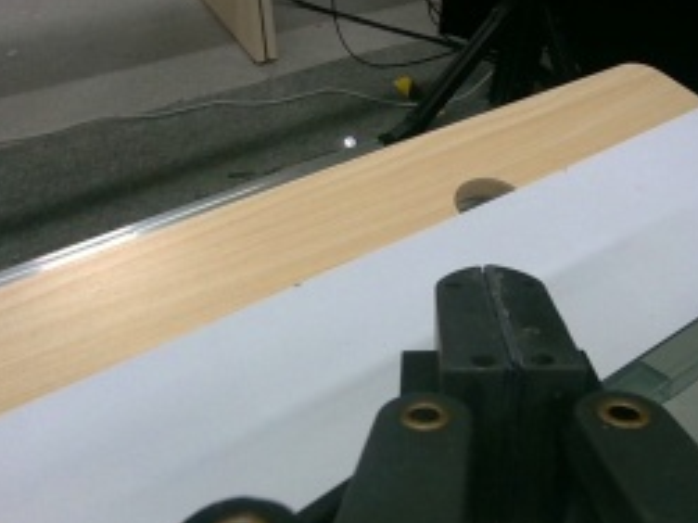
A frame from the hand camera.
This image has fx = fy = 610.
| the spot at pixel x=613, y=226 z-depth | 36.1 cm. |
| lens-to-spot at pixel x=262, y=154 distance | 147.1 cm. |
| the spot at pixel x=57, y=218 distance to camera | 134.3 cm. |
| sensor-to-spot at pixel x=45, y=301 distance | 36.0 cm. |
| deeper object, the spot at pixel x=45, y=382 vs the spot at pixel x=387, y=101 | The spot at pixel x=387, y=101. |
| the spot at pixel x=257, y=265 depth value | 37.4 cm. |
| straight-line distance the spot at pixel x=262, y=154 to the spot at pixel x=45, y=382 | 118.8 cm. |
